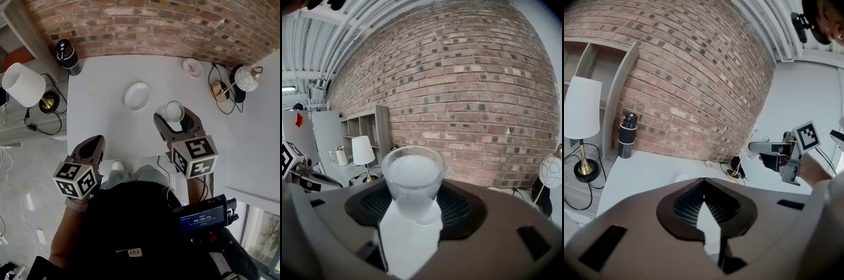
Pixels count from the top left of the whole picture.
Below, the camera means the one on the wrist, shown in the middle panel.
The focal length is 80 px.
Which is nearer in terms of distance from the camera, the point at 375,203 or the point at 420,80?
the point at 375,203

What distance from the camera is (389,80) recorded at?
1.920 feet

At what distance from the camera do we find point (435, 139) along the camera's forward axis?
21.82 inches

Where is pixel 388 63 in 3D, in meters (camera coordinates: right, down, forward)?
(-0.280, -0.691, 0.546)

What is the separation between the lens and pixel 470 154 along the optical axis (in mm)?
487

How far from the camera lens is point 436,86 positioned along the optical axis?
1.543 ft

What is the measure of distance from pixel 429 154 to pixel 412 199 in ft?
0.14

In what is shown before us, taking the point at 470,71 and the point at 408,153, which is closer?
the point at 408,153

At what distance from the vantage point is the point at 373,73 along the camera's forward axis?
2.079 ft

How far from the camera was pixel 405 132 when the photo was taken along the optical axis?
637mm

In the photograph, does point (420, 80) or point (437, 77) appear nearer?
point (437, 77)

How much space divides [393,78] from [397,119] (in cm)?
35.3

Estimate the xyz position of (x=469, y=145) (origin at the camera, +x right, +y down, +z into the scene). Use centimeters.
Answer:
(29.0, 3.5, 47.8)

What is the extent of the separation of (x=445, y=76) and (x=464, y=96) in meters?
0.17

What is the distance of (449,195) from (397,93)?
2.312 feet

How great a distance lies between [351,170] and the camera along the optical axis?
0.67m

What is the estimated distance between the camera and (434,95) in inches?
19.24

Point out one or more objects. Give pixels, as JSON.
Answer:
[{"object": "cup", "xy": [412, 175]}]
